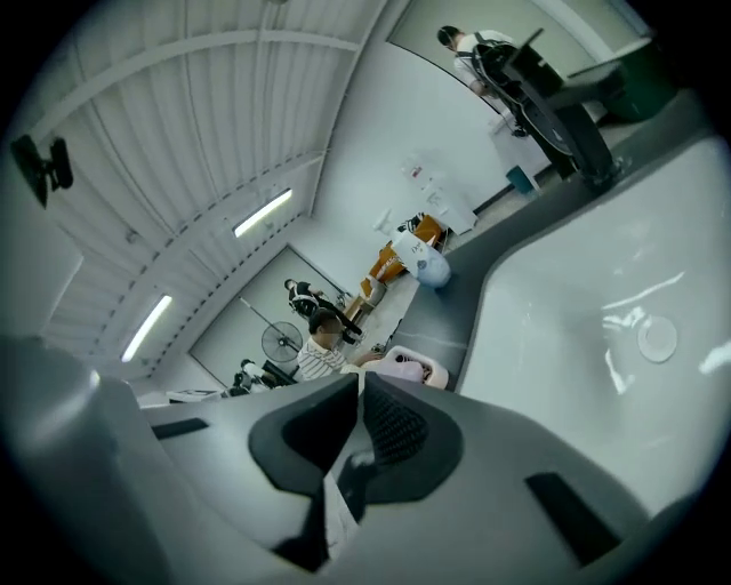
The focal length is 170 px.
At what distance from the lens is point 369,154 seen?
2.534 metres

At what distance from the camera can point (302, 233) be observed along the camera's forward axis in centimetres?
431.5

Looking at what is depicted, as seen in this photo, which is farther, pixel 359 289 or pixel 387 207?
pixel 359 289

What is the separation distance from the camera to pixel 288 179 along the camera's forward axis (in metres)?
2.845

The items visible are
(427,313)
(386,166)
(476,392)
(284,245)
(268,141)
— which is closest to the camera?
(476,392)

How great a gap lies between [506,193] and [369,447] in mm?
3074

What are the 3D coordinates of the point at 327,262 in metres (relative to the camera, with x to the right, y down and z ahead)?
(-0.989, -0.720, 4.381)

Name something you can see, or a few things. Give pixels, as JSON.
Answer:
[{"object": "dish", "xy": [408, 369]}]

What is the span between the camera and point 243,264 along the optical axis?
352.8cm

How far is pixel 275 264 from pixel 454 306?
4526 millimetres

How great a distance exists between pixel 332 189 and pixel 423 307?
4.029 metres

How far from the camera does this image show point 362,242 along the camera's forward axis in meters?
4.426

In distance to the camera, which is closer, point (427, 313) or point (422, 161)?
point (427, 313)

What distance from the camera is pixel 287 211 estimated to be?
12.237 feet

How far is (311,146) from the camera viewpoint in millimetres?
2579

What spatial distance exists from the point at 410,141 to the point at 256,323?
461.9 centimetres

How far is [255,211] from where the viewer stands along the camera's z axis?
223.0cm

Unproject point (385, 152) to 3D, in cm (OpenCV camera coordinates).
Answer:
(33.6, -226.6, 237.7)
